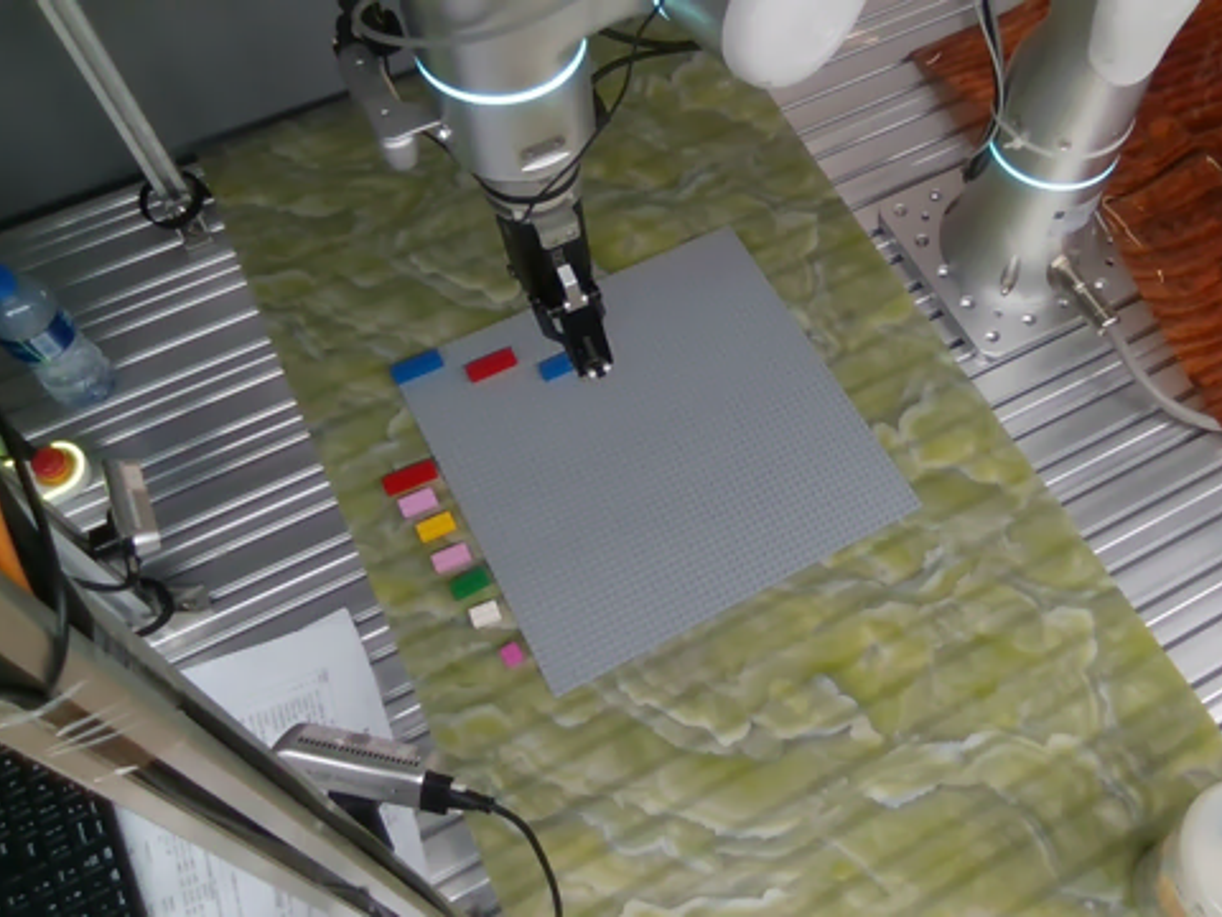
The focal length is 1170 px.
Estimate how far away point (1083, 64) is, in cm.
95.6
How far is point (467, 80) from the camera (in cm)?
66.7
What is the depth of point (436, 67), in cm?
67.0
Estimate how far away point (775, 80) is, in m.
0.654
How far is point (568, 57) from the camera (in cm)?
68.4
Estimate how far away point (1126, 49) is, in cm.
92.9
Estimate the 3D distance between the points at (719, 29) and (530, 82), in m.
0.120
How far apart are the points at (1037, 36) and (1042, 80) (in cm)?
3.5
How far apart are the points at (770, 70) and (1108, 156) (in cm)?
52.3
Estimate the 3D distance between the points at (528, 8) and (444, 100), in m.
0.095
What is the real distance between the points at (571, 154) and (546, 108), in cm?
4.6
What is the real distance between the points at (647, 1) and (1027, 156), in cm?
50.0
